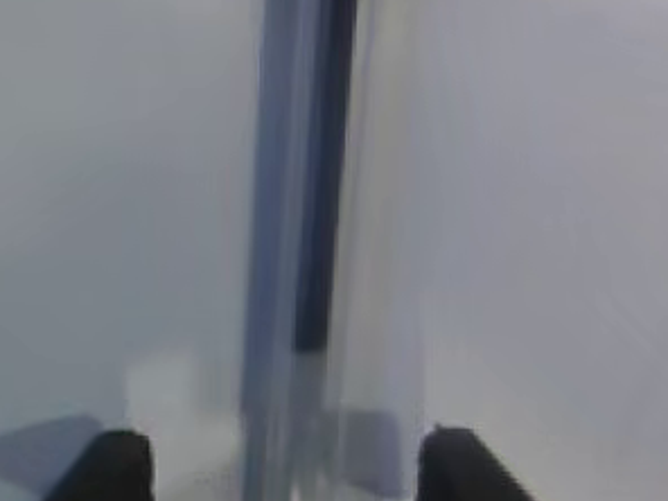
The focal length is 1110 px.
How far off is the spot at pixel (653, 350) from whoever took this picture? 13.0 cm
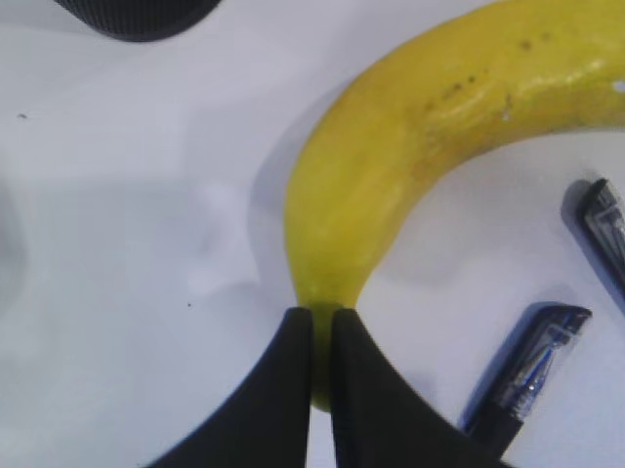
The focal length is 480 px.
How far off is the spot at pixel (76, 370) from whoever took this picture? 17.8 cm
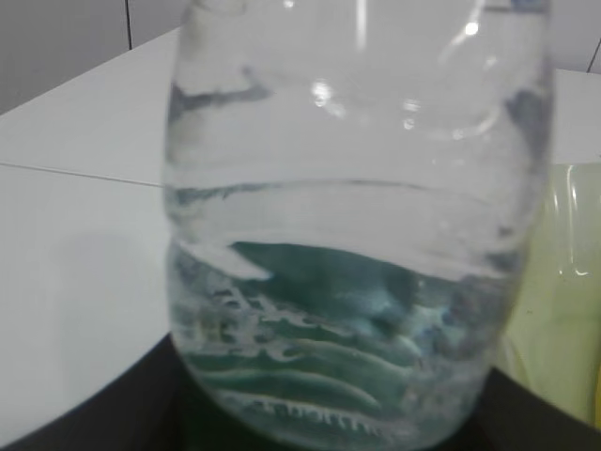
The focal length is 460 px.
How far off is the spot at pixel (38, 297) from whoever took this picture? 18.6 cm
